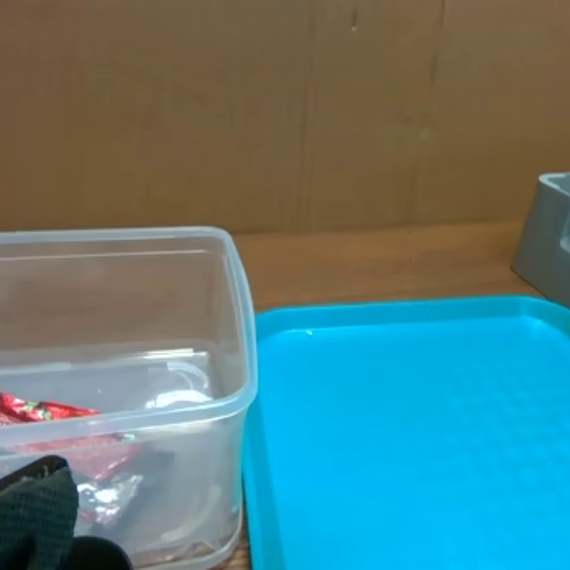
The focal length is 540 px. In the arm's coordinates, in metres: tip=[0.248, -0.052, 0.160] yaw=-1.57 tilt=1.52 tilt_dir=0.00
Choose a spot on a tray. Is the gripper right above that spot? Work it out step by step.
Tray: pixel (442, 413)
Spot straight below the gripper: below the picture
Gap right in the picture ≈ 0.088 m
Gap up in the picture ≈ 0.216 m
Picture right, in the arm's axes = (cos(yaw), sin(yaw)) = (cos(-1.57), sin(-1.57)) = (0.001, -1.000)
Picture up, in the arm's axes = (-sin(yaw), cos(yaw)) = (1.000, 0.001)
Move = gap right × picture right + gap up × picture up = 0.088 × (0.001, -1.000) + 0.216 × (1.000, 0.001) = (0.216, -0.088) m
Target = tip + move = (0.248, -0.052) + (0.216, -0.088) = (0.464, -0.140) m
Distance to move = √(0.216² + (-0.088)²) = 0.233 m
Lined up (within 0.02 m)? 0.233 ≥ 0.02, so no
